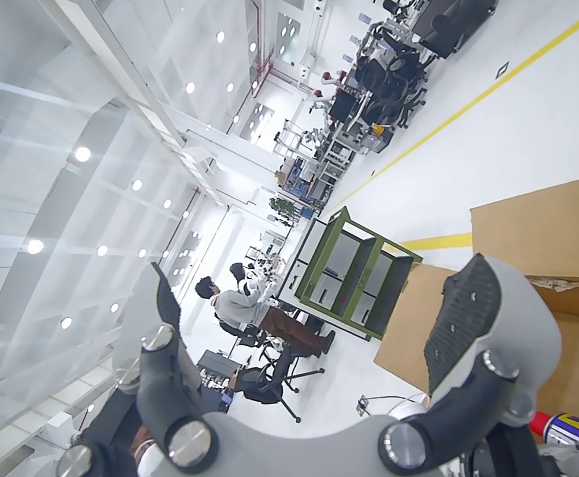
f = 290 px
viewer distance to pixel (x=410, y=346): 0.53 meters
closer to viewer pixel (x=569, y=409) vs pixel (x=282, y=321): pixel (x=569, y=409)
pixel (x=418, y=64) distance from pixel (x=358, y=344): 4.46 meters
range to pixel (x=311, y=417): 2.66 meters
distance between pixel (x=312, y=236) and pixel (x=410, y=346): 1.77 meters
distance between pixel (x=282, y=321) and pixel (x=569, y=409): 2.91 meters
